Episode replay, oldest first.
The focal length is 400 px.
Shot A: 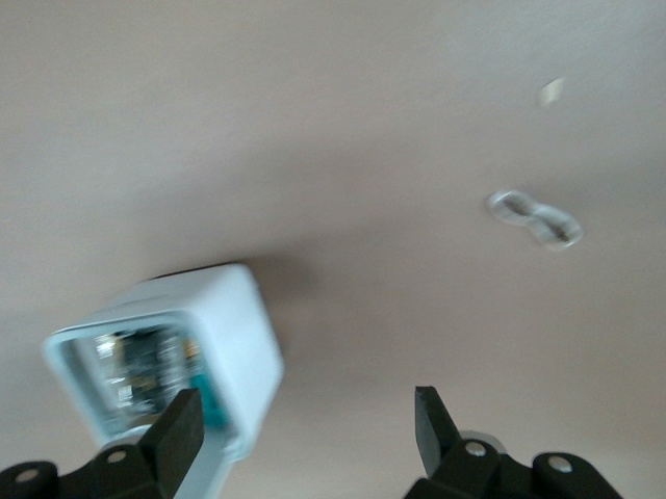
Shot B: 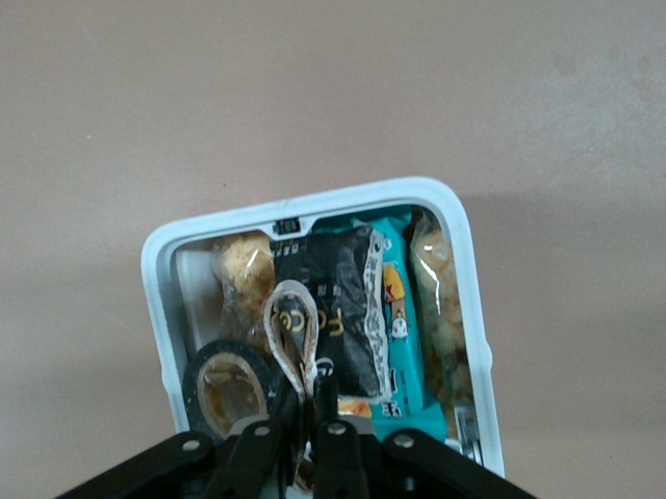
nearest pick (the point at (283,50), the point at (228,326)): point at (228,326)
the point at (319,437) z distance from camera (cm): 11
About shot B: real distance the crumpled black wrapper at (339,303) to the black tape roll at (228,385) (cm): 7
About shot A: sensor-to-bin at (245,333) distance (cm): 37
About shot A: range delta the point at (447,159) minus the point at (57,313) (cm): -14
